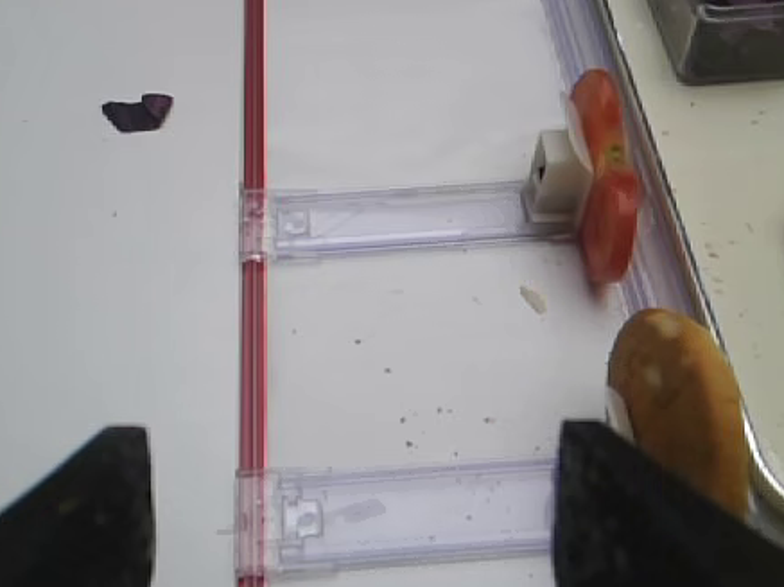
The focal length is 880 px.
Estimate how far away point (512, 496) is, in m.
0.318
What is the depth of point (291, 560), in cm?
30.7
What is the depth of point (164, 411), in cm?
33.5
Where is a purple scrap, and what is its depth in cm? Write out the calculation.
Pixel: (140, 112)
Opposite edges: (107, 116), (171, 110)
Apparent size = √((171 - 107)² + (116 - 110)²) = 64 px
Real size ≈ 3.0 cm
Distance from the camera = focal length · real size / apparent size = 880 · 3.0 / 64 = 41.2 cm
